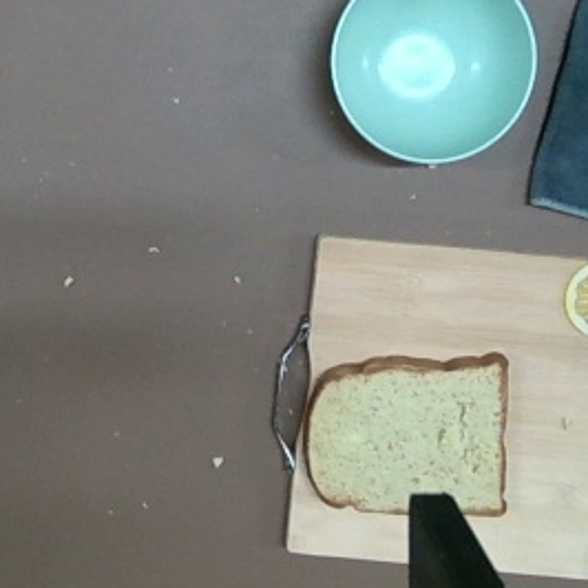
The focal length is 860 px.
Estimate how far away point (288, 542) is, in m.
0.628
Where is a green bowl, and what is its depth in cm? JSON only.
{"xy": [434, 40], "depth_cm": 58.8}
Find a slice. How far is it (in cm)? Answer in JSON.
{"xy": [399, 427], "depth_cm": 61.5}
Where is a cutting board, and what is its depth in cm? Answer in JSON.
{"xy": [438, 303], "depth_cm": 60.7}
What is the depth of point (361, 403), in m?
0.613
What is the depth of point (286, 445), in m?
0.625
